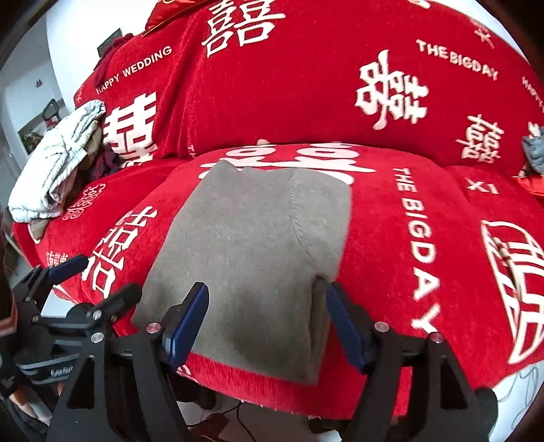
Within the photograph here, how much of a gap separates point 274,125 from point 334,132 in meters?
0.152

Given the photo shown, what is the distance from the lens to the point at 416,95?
1.061 feet

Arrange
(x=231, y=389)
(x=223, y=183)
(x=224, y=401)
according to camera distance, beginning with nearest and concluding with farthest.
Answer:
(x=231, y=389), (x=223, y=183), (x=224, y=401)

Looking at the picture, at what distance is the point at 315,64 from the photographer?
0.364m

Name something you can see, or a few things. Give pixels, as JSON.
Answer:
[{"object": "cable", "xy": [238, 418]}]

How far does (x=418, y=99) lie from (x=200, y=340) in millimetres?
622

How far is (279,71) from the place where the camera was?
39.6 cm

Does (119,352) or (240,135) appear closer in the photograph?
(119,352)

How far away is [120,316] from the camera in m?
0.111

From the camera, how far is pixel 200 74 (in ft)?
1.494

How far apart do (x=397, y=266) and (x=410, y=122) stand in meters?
0.399

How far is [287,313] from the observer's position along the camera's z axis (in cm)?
15.9

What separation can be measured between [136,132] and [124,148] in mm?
103

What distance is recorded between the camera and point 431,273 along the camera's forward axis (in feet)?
0.602

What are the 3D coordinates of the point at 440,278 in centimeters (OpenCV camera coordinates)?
(20.0, 5.4, 17.6)

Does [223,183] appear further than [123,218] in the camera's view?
No

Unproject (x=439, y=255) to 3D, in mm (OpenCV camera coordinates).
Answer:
(215, 28, 194)

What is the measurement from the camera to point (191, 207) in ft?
0.860
